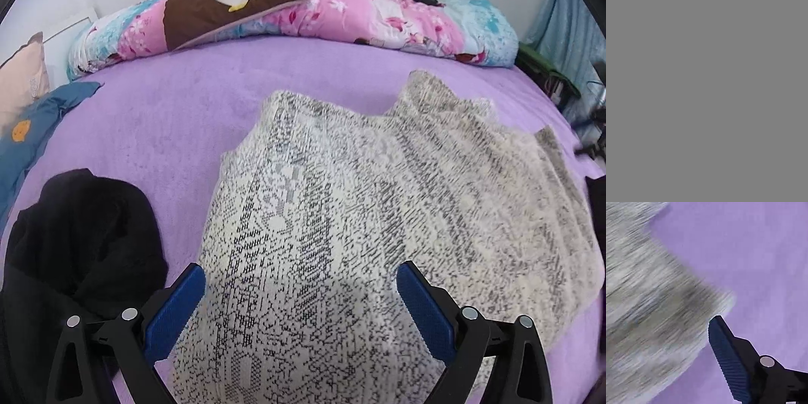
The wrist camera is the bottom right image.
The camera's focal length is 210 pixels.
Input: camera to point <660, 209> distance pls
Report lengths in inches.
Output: about 10.0 in
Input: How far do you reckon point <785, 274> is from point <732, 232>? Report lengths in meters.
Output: about 0.118 m
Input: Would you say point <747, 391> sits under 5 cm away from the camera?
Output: no
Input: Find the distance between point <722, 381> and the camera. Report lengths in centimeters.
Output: about 26.4 cm
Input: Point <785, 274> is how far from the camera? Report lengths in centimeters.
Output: about 33.7 cm
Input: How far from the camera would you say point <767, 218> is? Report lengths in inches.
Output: about 13.6 in
